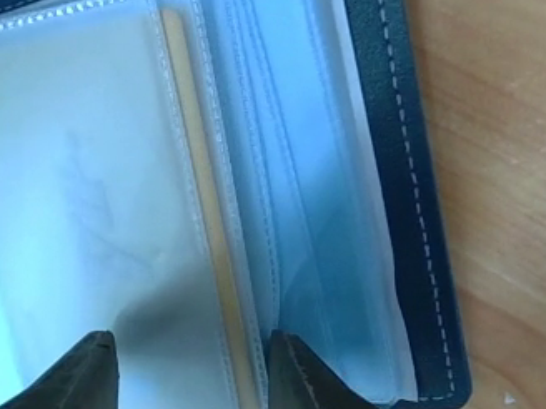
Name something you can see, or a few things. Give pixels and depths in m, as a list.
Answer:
- pocketed tan credit card (92, 203): 0.144 m

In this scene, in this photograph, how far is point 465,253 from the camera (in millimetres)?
143

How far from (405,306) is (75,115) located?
7.5 centimetres

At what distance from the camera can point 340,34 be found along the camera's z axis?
0.441ft

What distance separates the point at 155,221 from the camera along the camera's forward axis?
0.143 m

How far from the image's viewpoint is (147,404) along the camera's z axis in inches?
5.98

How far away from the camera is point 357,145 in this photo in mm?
137

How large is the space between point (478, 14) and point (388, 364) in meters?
0.068

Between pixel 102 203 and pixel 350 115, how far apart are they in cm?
5.2

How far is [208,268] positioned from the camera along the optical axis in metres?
0.143

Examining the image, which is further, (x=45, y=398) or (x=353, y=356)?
(x=353, y=356)

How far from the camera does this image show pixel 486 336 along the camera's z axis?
0.146m

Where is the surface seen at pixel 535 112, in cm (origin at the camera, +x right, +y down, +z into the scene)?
(4.6, -1.6, 13.5)

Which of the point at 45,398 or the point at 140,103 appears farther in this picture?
the point at 140,103

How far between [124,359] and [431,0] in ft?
0.307

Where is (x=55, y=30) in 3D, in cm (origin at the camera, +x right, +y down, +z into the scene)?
(-4.2, -3.3, 13.6)

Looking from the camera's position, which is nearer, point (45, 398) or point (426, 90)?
point (45, 398)

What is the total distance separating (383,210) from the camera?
0.456 feet
